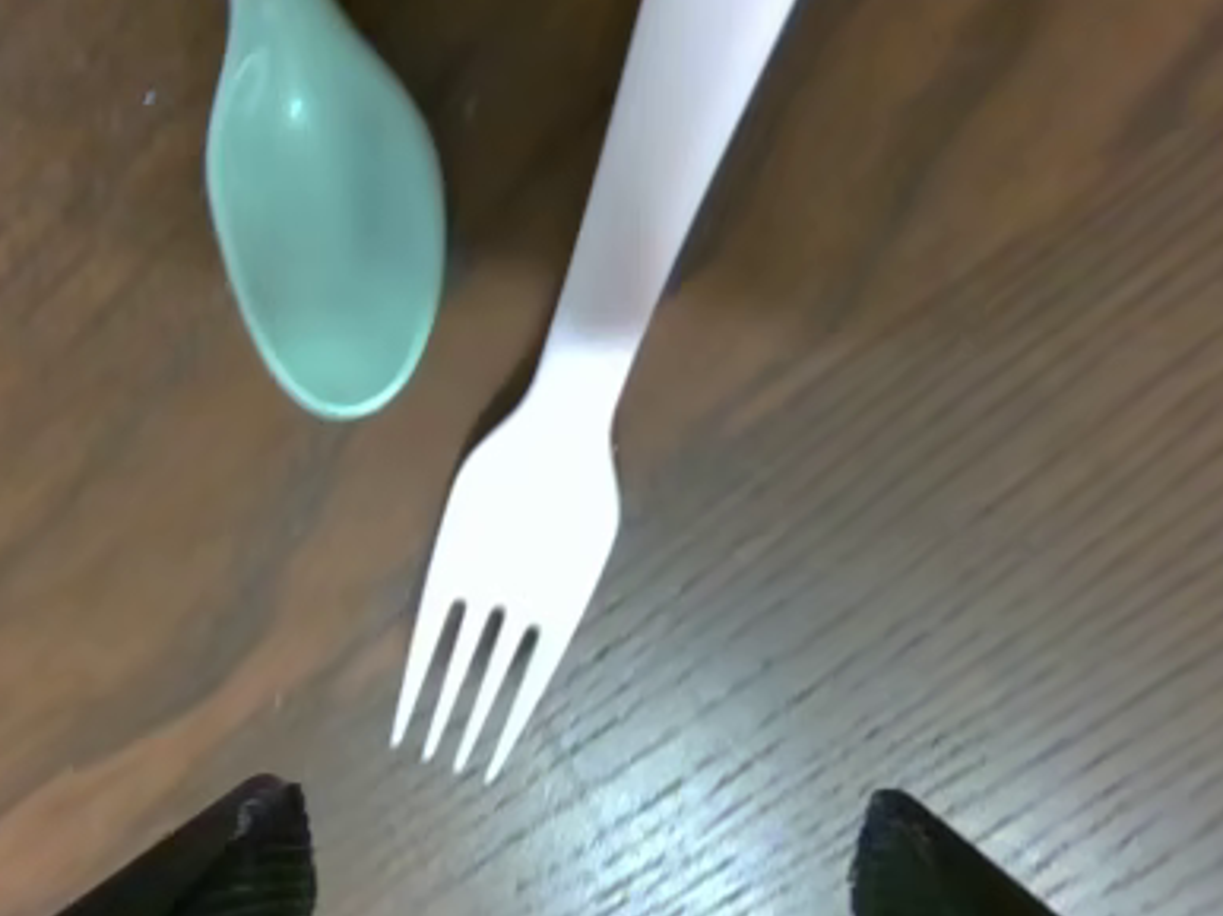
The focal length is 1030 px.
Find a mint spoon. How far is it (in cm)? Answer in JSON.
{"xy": [321, 198], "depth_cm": 14.1}
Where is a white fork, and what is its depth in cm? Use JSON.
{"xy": [578, 432], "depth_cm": 15.5}
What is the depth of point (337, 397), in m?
0.146
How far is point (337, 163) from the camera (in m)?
0.140
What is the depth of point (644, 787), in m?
0.170
